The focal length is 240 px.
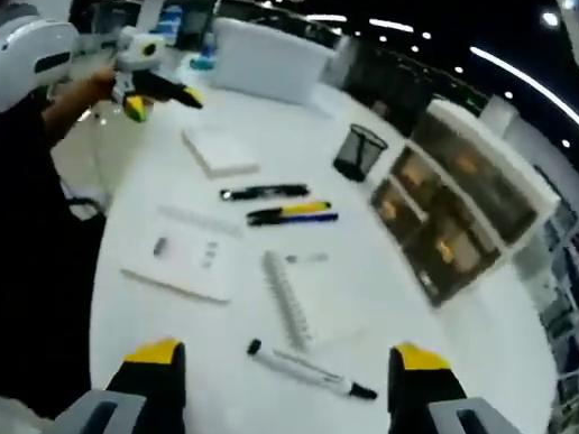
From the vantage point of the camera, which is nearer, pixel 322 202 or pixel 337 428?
pixel 337 428

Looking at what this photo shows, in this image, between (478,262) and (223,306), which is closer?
(223,306)

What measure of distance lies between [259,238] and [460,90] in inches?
220.97

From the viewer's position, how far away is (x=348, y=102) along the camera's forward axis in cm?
134.6

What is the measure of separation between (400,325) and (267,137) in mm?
429

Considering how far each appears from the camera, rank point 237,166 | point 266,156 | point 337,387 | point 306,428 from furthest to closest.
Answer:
point 266,156 → point 237,166 → point 337,387 → point 306,428

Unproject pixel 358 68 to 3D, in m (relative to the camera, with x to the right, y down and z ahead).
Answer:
(1.653, -3.651, 4.815)

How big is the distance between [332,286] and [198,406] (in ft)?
0.58

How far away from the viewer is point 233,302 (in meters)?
0.20

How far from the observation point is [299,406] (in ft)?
0.49

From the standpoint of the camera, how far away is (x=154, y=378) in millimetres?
63

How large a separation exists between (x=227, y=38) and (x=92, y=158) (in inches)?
69.92

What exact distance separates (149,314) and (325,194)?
1.029ft

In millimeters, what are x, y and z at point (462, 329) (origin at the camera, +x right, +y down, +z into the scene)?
(281, 173, 275)

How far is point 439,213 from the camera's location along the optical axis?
282 millimetres

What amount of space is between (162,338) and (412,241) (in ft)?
1.11

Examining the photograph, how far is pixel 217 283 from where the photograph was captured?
0.663 ft

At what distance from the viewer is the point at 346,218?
36.5 centimetres

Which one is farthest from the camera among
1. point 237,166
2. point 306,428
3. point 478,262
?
point 237,166

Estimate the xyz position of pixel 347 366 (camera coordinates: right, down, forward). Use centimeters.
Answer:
(5.5, 14.0, 18.8)

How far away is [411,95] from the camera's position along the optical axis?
14.016 ft

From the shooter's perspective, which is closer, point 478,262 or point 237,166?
point 478,262

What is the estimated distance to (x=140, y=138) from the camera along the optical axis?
1.111 ft
